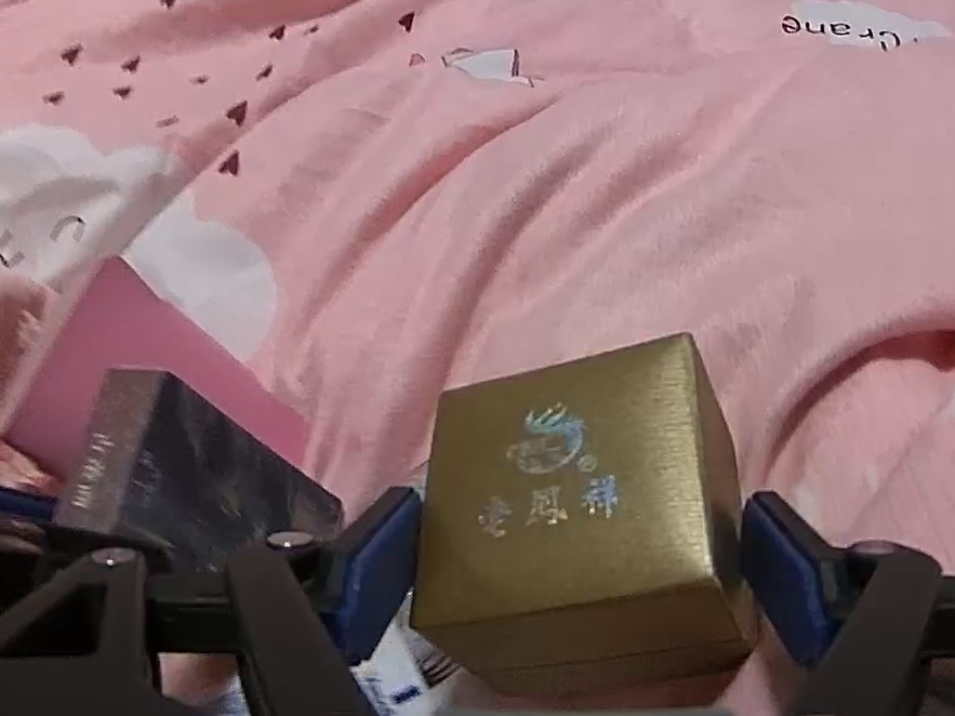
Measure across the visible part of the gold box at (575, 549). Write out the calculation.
True size ≈ 6.2 cm
Endpoints: (557, 364), (590, 694)
Size in pixels = √((590 - 557)² + (694 - 364)²) = 332 px
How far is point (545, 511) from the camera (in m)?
0.133
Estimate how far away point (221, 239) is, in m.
0.329
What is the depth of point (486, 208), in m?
0.291
